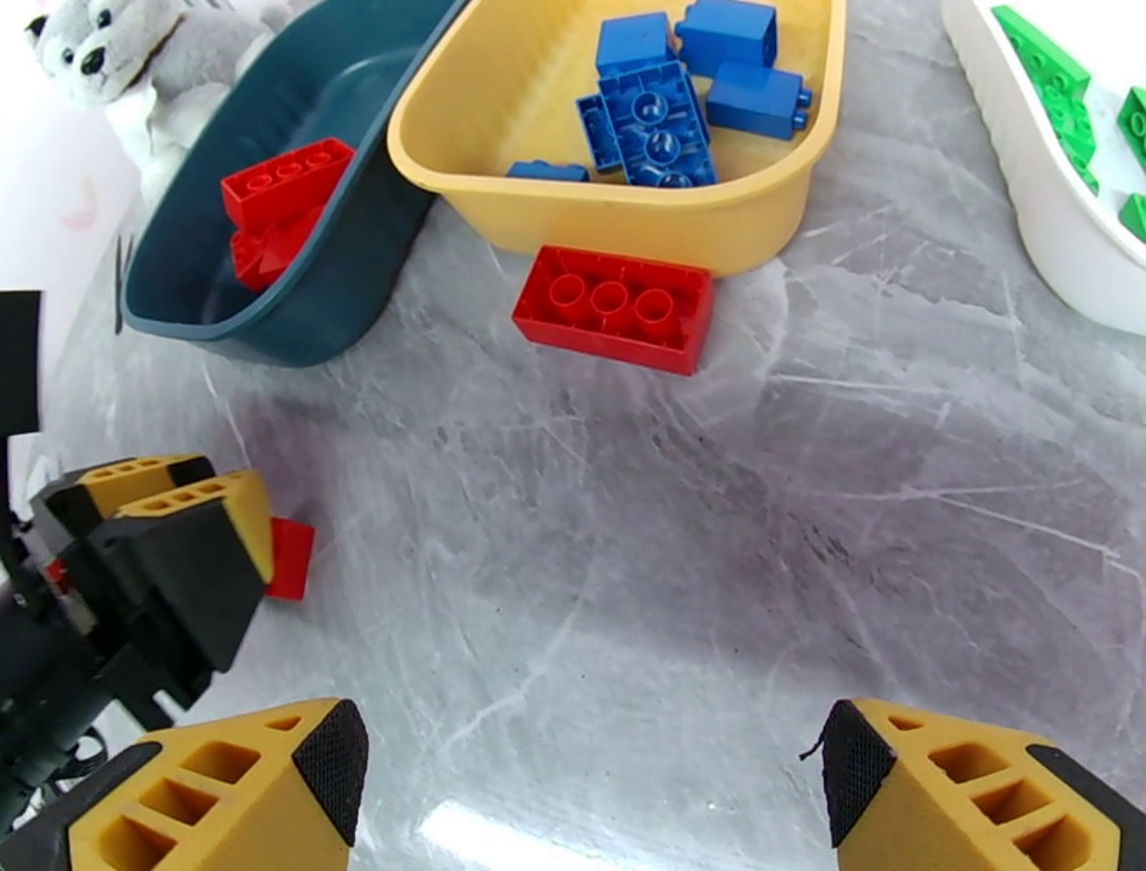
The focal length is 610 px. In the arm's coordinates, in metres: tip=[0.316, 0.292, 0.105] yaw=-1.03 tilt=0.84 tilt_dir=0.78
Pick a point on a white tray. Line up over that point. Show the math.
White tray: at (1045, 198)
Going straight down, the gripper lands at: (676, 689)
Gap right in the picture ≈ 0.151 m
Gap up in the picture ≈ 0.144 m
Picture right, in the arm's axes = (cos(yaw), sin(yaw)) = (cos(-1.03), sin(-1.03)) = (0.515, -0.857)
Picture up, in the arm's axes = (-sin(yaw), cos(yaw)) = (0.857, 0.515)
Move = gap right × picture right + gap up × picture up = 0.151 × (0.515, -0.857) + 0.144 × (0.857, 0.515) = (0.201, -0.055) m
New position = tip + move = (0.316, 0.292) + (0.201, -0.055) = (0.517, 0.237) m
Distance to move = √(0.201² + (-0.055)²) = 0.208 m
Already lined up (within 0.02 m)? 0.208 ≥ 0.02, so no
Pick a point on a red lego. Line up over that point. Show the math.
Red lego: at (626, 310)
Going straight down, the gripper lands at: (676, 689)
Gap right in the picture ≈ -0.008 m
Gap up in the picture ≈ 0.123 m
Picture right, in the arm's axes = (cos(yaw), sin(yaw)) = (cos(-1.03), sin(-1.03)) = (0.515, -0.857)
Picture up, in the arm's axes = (-sin(yaw), cos(yaw)) = (0.857, 0.515)
Move = gap right × picture right + gap up × picture up = -0.008 × (0.515, -0.857) + 0.123 × (0.857, 0.515) = (0.101, 0.070) m
New position = tip + move = (0.316, 0.292) + (0.101, 0.070) = (0.417, 0.362) m
Distance to move = √(0.101² + 0.070²) = 0.123 m
Already lined up (within 0.02 m)? 0.123 ≥ 0.02, so no
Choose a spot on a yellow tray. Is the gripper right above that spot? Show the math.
Yellow tray: at (487, 103)
Going straight down, the gripper lands at: (676, 689)
Gap right in the picture ≈ -0.066 m
Gap up in the picture ≈ 0.242 m
Picture right, in the arm's axes = (cos(yaw), sin(yaw)) = (cos(-1.03), sin(-1.03)) = (0.515, -0.857)
Picture up, in the arm's axes = (-sin(yaw), cos(yaw)) = (0.857, 0.515)
Move = gap right × picture right + gap up × picture up = -0.066 × (0.515, -0.857) + 0.242 × (0.857, 0.515) = (0.173, 0.181) m
New position = tip + move = (0.316, 0.292) + (0.173, 0.181) = (0.489, 0.473) m
Distance to move = √(0.173² + 0.181²) = 0.250 m
Lined up (within 0.02 m)? 0.250 ≥ 0.02, so no
